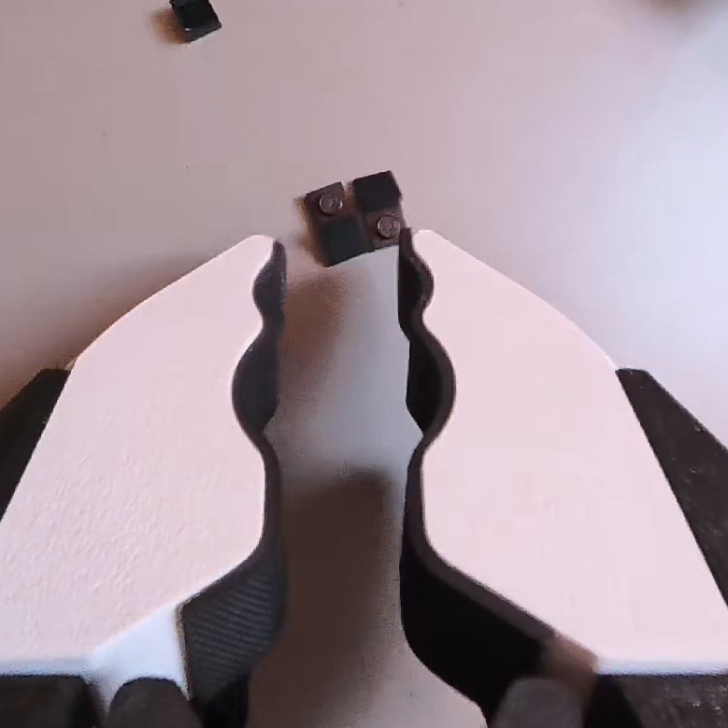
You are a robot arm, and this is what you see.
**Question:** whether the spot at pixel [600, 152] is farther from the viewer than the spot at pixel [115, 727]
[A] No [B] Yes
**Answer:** [B] Yes

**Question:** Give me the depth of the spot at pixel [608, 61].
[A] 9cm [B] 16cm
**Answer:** [B] 16cm

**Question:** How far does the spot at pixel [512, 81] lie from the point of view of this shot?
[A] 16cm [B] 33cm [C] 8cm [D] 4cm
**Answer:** [A] 16cm

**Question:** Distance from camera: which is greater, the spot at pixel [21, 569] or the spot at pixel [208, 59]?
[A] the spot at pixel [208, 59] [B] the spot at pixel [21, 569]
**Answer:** [A] the spot at pixel [208, 59]

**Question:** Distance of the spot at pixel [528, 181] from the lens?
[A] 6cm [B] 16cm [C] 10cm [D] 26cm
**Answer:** [B] 16cm

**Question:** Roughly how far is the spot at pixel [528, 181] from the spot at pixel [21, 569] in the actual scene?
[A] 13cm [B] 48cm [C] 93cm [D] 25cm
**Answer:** [A] 13cm

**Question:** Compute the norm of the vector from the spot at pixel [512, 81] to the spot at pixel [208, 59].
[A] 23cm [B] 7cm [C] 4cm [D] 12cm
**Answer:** [B] 7cm

